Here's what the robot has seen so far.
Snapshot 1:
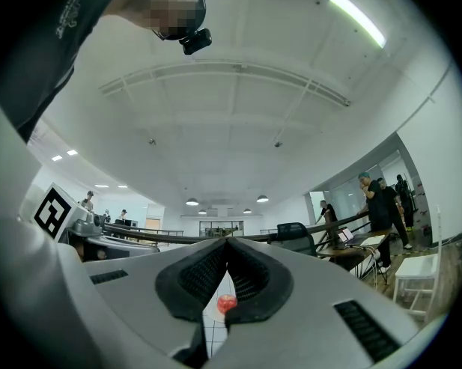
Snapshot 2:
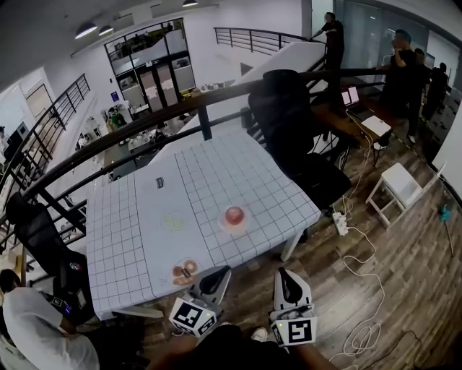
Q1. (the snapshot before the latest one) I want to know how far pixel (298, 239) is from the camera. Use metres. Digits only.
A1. 0.97

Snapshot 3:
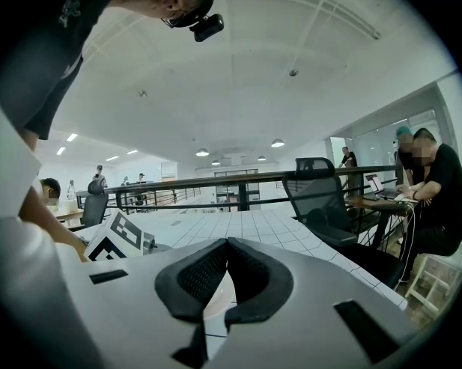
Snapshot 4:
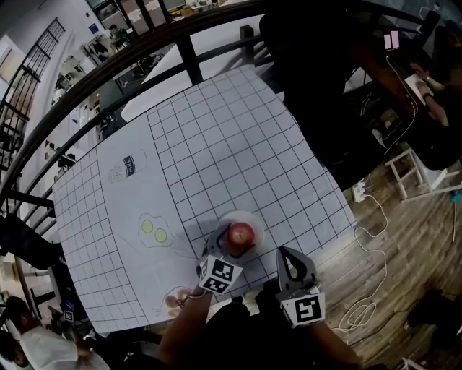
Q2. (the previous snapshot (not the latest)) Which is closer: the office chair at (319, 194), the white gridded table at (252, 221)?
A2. white gridded table

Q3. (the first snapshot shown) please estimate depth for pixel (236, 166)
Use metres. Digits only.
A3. 4.27

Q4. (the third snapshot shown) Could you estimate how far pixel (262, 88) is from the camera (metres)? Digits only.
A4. 2.45

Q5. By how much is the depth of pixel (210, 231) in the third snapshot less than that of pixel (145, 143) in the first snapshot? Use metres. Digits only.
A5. 2.35

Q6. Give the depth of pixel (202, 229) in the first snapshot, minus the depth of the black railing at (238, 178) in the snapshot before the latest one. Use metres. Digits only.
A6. 5.02

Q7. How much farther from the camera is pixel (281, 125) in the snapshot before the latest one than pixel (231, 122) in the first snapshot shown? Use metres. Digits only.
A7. 1.53

